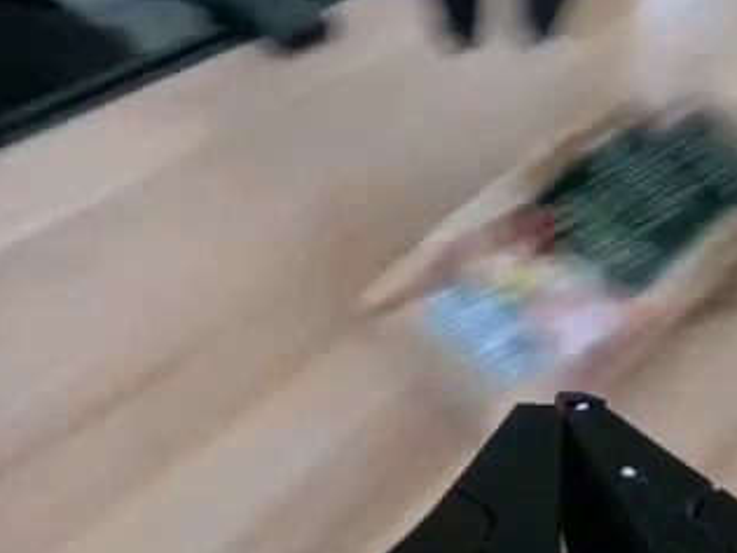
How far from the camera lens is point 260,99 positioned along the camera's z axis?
0.935ft

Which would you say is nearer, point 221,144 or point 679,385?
point 679,385

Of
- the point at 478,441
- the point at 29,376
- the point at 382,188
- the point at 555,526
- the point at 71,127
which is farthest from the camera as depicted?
the point at 71,127

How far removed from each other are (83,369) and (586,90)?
19.6 centimetres

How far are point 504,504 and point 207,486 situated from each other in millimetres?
121

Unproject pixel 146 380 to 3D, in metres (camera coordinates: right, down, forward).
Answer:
(-0.055, 0.026, 0.200)

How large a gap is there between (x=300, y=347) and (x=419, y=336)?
0.03m

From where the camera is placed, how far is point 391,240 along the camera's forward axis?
229mm

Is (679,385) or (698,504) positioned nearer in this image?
(698,504)

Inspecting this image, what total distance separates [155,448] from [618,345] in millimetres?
115

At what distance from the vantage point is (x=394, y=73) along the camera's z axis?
294mm

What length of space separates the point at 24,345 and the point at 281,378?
0.225ft

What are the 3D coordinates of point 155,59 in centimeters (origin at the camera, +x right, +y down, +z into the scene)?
(-8.0, -8.3, 30.6)

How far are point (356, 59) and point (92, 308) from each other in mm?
143

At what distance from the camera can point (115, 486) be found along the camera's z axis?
17.9cm

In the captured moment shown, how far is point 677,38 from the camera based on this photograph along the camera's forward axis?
30.3cm

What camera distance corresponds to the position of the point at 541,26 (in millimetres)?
172

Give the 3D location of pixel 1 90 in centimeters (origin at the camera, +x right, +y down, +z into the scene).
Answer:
(-12.5, -6.4, 28.2)

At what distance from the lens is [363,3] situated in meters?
0.33

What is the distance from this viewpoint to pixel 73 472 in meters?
0.18

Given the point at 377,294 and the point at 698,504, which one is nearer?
the point at 698,504

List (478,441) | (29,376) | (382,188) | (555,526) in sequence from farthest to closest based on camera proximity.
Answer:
(382,188) → (29,376) → (478,441) → (555,526)

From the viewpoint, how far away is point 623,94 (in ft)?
0.91
